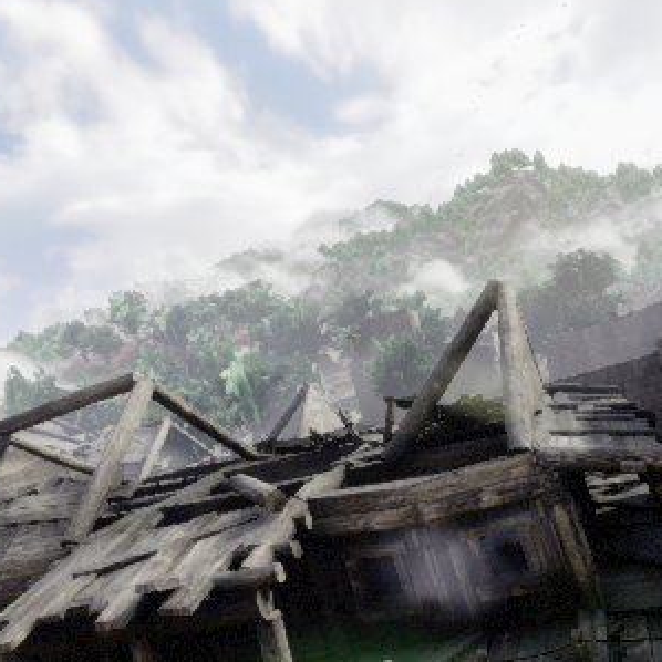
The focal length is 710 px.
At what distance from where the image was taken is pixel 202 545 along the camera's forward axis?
12.5 meters

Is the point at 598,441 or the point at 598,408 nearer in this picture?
the point at 598,441

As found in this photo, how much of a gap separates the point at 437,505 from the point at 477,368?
1871 inches

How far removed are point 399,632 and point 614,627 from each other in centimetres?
403

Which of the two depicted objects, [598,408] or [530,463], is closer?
[530,463]

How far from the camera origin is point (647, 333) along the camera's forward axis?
48.8 meters

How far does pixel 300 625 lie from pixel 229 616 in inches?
98.0

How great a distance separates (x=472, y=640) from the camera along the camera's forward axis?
11406 mm

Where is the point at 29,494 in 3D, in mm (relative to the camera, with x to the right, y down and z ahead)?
(-6671, 3904, 17272)

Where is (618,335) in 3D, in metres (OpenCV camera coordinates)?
(20.90, 0.32, 49.35)

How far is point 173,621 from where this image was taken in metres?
11.4

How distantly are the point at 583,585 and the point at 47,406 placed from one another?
14.6 metres

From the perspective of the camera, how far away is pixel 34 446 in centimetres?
2142

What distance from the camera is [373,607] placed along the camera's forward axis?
12597 mm

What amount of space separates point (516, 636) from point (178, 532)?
21.0ft

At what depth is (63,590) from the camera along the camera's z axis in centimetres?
1255

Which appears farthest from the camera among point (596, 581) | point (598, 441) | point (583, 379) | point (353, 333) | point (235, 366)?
point (353, 333)

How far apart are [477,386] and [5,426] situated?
4324 centimetres

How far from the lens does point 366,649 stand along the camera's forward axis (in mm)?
12631

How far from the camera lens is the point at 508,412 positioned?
1254 centimetres

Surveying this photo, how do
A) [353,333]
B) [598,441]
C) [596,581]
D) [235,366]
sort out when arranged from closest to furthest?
[596,581] < [598,441] < [235,366] < [353,333]

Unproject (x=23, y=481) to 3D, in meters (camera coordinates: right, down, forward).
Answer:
(-8.13, 4.31, 20.71)

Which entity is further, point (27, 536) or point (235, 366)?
point (235, 366)
